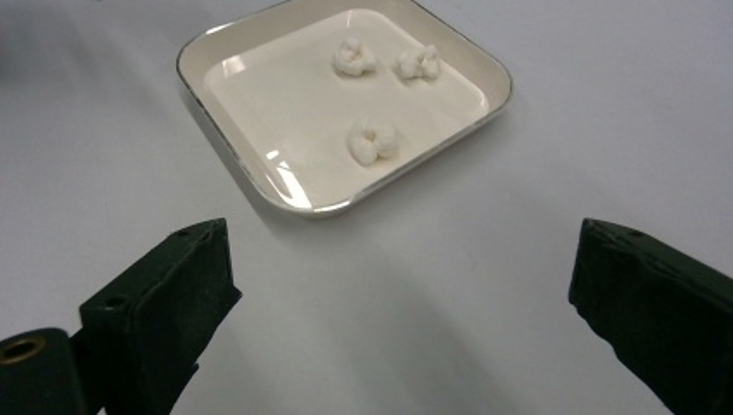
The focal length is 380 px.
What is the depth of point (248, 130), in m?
0.20
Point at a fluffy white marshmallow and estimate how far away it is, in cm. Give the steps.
Location: (355, 61)
Opposite edges: (339, 48), (367, 72)
Apparent span = √((367 - 339)² + (72 - 48)²) = 37 px
Actual span ≈ 2.1 cm
Distance from the camera = focal length · actual span / apparent span = 380 · 2.1 / 37 = 21.6 cm
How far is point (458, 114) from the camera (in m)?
0.21
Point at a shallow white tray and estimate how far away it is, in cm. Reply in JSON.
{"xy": [284, 108], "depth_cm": 21.4}
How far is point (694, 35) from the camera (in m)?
0.26
